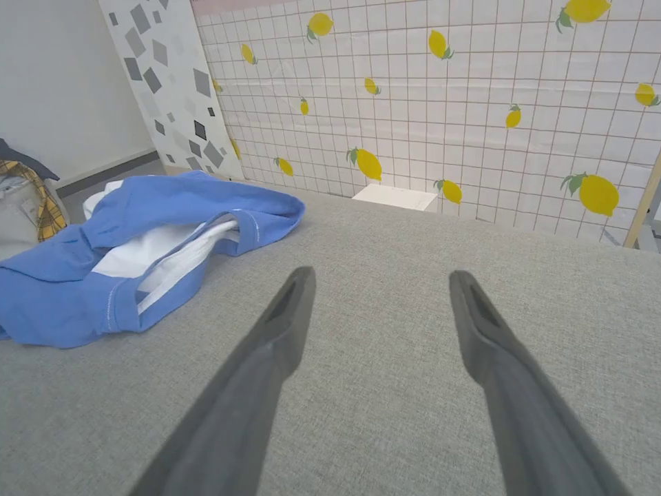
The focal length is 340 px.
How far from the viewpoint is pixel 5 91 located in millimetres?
1414

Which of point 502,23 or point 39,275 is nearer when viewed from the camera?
point 39,275

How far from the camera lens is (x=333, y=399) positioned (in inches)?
8.36

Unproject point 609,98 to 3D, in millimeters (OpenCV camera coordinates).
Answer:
(504, -272, 547)

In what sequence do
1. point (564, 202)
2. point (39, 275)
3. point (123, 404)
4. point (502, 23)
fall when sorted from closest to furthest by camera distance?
point (123, 404) → point (39, 275) → point (502, 23) → point (564, 202)

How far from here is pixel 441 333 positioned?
0.238 meters

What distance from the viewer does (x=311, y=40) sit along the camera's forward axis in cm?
84.3

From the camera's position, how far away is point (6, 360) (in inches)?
11.38

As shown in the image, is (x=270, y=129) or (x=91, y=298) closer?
(x=91, y=298)

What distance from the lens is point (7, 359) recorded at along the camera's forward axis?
0.290 m

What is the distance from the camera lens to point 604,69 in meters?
0.530

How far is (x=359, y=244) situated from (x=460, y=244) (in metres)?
0.101

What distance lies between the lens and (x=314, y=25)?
0.817 metres

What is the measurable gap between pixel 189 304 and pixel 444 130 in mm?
678

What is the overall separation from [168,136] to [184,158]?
10.1 cm

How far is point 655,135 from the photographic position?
0.529 meters

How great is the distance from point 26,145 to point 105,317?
1724mm

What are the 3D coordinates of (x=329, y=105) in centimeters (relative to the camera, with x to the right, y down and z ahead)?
(0.0, -38.4, 91.2)

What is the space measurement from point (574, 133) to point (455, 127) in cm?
24.1

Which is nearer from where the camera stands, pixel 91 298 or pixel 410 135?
pixel 91 298

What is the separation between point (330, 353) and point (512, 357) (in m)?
0.182

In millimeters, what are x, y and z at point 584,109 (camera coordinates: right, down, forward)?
(478, -263, 578)

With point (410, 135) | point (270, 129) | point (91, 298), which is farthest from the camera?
point (270, 129)
